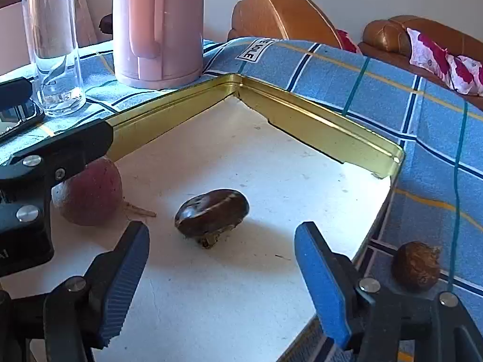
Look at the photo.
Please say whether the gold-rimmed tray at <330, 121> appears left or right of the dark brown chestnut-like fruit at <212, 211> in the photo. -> Right
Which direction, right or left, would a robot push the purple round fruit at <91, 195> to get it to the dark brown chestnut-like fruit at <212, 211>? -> Right
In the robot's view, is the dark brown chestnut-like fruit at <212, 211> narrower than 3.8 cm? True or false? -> True
